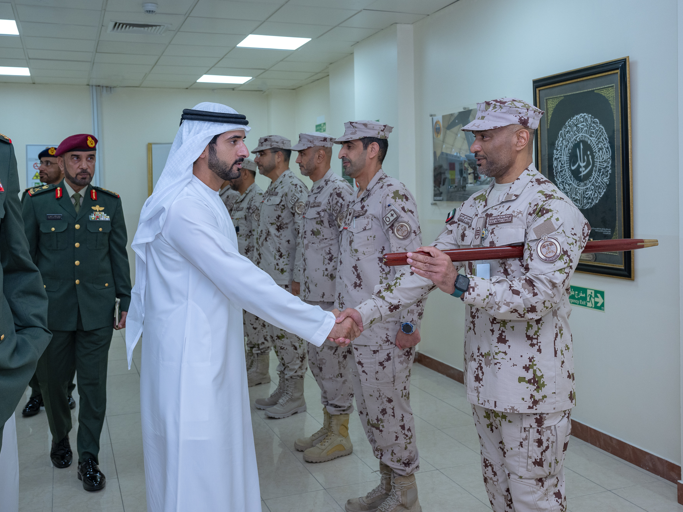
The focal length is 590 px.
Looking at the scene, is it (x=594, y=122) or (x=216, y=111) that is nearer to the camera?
(x=216, y=111)

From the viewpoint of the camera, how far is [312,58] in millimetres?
7364

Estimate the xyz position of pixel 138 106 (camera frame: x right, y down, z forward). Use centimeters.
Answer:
(-320, -236, 917)

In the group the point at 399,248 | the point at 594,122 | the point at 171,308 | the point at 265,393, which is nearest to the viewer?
the point at 171,308

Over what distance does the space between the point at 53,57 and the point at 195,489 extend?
6.54m

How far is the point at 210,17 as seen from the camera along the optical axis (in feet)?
17.8

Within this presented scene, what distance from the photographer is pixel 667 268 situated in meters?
3.29

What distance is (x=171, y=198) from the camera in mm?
2092

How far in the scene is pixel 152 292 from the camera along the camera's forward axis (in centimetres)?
213

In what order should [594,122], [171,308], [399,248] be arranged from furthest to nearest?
[594,122] > [399,248] > [171,308]

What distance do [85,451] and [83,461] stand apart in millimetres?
55

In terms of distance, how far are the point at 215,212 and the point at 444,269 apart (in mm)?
864

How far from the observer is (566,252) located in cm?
200

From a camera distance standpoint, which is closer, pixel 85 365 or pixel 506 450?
pixel 506 450

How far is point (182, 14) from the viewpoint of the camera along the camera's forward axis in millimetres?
5302

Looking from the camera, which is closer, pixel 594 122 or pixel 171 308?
pixel 171 308

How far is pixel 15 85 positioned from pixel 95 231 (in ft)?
21.5

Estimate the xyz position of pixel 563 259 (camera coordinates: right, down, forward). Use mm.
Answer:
(743, 10, 1990)

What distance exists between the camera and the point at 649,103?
337cm

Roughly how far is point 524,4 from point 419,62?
5.05 feet

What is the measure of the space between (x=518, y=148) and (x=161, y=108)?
8.11 metres

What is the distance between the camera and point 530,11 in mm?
4305

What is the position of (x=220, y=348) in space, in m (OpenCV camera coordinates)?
(-0.42, 0.32, 2.04)
